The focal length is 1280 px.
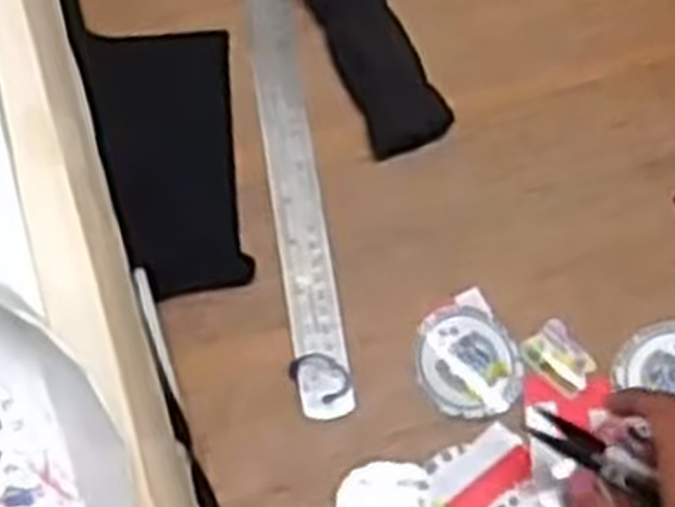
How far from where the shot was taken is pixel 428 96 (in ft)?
2.48

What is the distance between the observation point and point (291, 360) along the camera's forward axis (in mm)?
720

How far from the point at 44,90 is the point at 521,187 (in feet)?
0.95

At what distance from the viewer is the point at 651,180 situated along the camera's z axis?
0.76 m

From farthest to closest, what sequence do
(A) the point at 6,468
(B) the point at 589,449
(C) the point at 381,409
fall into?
(C) the point at 381,409 > (B) the point at 589,449 > (A) the point at 6,468

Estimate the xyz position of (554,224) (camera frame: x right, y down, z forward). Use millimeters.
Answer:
(126, -17, 740)

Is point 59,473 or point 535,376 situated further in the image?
point 535,376

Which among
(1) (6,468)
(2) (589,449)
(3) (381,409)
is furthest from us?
(3) (381,409)

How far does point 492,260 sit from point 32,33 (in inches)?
11.47

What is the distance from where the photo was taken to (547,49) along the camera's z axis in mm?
770

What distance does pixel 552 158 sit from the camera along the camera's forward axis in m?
0.75

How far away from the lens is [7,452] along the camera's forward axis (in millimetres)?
530

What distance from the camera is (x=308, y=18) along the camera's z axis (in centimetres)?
78.3

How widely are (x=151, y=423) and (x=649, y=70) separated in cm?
39.7

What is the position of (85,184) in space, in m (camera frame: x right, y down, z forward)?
(-0.114, -0.031, 0.582)

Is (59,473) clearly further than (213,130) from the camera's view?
No

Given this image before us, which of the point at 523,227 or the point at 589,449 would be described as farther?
the point at 523,227

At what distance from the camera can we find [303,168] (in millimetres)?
754

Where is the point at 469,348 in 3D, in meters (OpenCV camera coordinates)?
(0.074, 0.053, 0.717)

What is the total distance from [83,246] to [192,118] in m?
0.21

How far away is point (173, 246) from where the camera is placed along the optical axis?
73.2 cm

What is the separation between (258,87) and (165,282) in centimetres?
13.5

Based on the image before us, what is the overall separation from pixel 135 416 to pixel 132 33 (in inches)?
11.99
